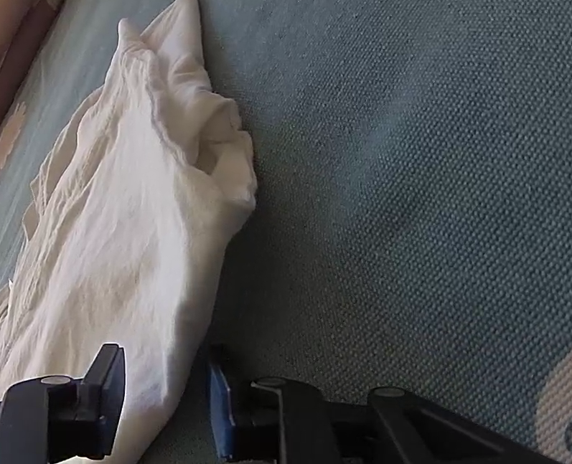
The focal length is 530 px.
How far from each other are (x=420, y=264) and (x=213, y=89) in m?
0.129

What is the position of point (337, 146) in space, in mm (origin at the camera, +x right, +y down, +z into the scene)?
(15, -24, 150)

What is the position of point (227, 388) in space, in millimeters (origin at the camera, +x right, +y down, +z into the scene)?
(-11, 30, 100)

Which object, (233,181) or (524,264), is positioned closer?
(524,264)

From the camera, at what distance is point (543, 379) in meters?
0.087

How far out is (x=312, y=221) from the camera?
0.478 feet

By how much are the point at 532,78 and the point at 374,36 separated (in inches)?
2.26

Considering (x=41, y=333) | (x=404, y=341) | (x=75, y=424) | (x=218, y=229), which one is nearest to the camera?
(x=75, y=424)

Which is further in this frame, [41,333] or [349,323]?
[41,333]

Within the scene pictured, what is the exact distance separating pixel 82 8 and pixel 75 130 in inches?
11.19

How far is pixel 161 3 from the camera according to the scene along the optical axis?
1.031 ft

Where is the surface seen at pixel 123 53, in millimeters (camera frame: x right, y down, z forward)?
(-88, -101, 278)

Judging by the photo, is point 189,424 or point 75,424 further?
point 189,424

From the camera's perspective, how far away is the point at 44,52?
0.694 meters

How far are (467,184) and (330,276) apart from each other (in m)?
0.042

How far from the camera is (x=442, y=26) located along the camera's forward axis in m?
0.128

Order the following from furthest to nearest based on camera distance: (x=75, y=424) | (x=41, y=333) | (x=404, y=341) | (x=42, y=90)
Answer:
(x=42, y=90) → (x=41, y=333) → (x=404, y=341) → (x=75, y=424)

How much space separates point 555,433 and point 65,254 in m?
0.236

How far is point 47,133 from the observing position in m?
0.460

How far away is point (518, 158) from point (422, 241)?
29mm

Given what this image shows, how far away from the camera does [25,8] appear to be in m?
0.712

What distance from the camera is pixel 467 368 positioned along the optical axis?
10.0 cm

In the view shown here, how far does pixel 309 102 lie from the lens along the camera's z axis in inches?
6.43
